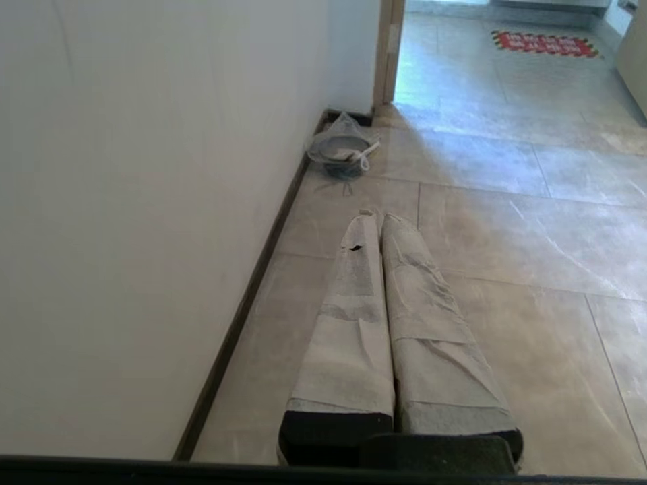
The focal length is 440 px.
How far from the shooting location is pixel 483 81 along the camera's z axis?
6.950 feet

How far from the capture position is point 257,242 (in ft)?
3.344

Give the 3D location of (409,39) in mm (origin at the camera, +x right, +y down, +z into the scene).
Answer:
(515, -1215, 2618)

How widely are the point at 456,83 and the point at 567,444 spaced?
176.1 centimetres

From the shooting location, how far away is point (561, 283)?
1060 millimetres

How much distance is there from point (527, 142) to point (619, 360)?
3.230 ft

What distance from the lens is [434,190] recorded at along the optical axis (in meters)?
1.366

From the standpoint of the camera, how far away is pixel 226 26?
2.251 ft

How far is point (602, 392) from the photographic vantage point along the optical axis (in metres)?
0.831

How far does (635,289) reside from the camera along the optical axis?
104.4 centimetres

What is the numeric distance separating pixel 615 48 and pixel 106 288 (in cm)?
311.3

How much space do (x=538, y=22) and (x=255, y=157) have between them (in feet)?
9.695

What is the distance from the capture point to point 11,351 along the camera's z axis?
1.187 ft

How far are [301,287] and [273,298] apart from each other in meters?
0.072

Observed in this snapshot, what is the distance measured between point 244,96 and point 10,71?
50.7cm

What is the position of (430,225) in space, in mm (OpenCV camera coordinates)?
(303, -47, 1227)

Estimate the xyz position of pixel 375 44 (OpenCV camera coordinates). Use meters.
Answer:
(0.181, -0.692, 1.531)

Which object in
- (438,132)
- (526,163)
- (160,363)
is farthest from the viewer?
(438,132)

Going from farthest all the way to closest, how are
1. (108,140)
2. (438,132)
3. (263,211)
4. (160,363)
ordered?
(438,132) > (263,211) > (160,363) > (108,140)

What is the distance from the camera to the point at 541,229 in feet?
4.000

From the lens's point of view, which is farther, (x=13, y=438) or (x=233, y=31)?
(x=233, y=31)

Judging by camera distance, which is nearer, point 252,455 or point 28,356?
point 28,356

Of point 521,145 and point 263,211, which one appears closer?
point 263,211
